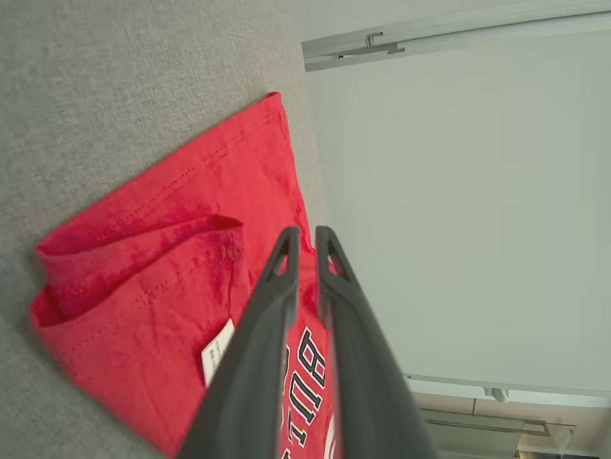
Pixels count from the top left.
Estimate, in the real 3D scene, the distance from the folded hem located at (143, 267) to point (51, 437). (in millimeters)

70 mm.

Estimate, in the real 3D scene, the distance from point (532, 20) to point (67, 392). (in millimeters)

716 mm.

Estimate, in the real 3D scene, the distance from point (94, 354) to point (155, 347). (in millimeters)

26 mm.

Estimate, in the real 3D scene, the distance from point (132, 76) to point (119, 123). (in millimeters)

22 mm.

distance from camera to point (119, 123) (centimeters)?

13 cm.

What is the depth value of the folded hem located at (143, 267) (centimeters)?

13 cm.

